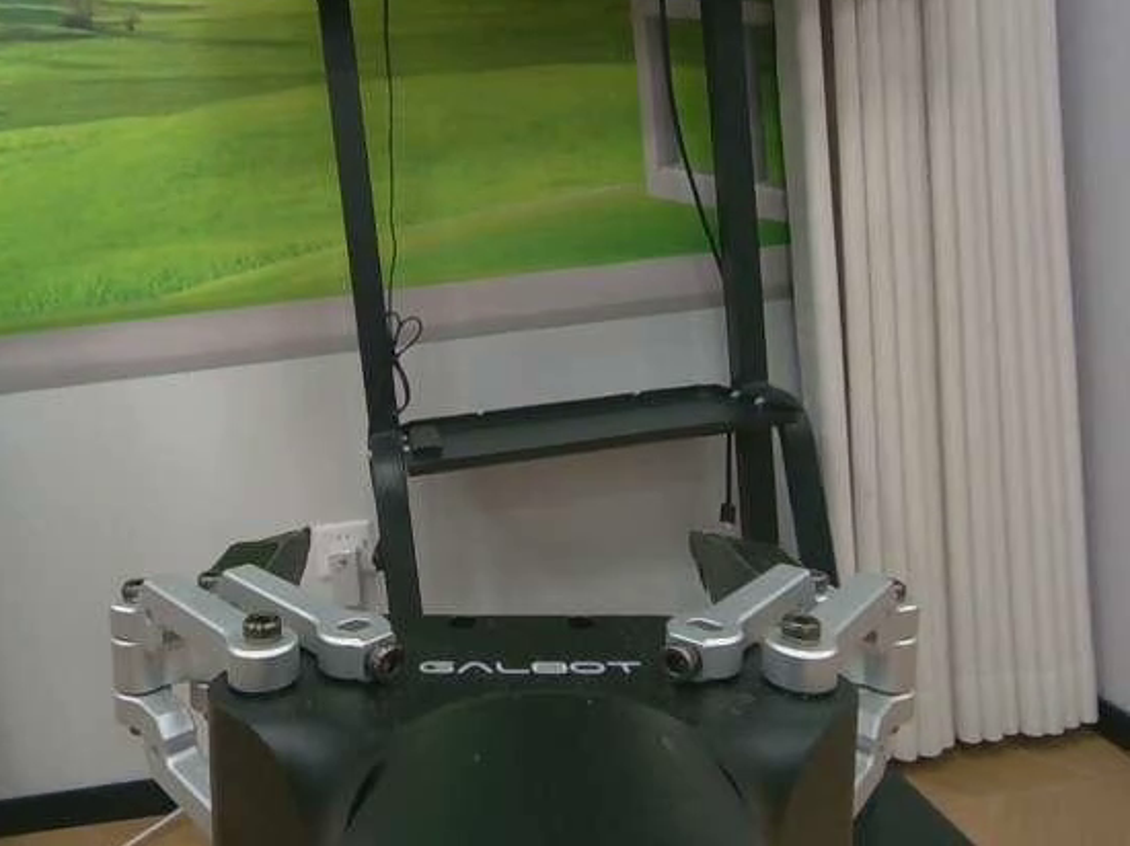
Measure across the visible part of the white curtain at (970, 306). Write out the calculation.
True size ≈ 37.2 cm
Edge pixels: (798, 317), (1071, 301)
Size in pixels = √((1071 − 798)² + (317 − 301)²) = 273 px
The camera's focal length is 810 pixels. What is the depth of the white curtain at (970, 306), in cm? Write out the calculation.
Depth = focal length × true size ÷ size in pixels = 810 × 37.2 ÷ 273 = 110.4 cm
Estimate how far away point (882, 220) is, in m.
1.080
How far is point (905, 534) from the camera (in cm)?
112.8
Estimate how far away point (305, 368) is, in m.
1.194
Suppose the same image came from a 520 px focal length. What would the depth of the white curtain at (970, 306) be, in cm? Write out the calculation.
Depth = focal length × true size ÷ size in pixels = 520 × 37.2 ÷ 273 = 70.9 cm
